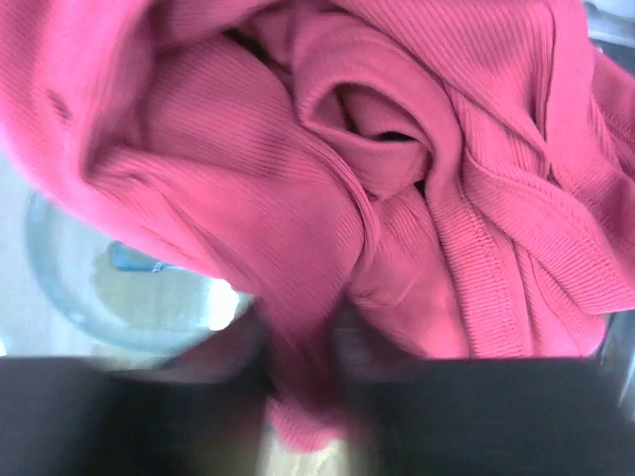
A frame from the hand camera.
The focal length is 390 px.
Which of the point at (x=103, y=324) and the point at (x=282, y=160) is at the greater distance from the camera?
the point at (x=103, y=324)
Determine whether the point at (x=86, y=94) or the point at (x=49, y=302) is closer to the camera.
the point at (x=86, y=94)
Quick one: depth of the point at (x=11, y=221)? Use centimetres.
15.9 centimeters
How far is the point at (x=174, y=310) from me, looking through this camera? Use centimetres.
17.2 centimeters
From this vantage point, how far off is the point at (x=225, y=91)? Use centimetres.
11.8 centimeters
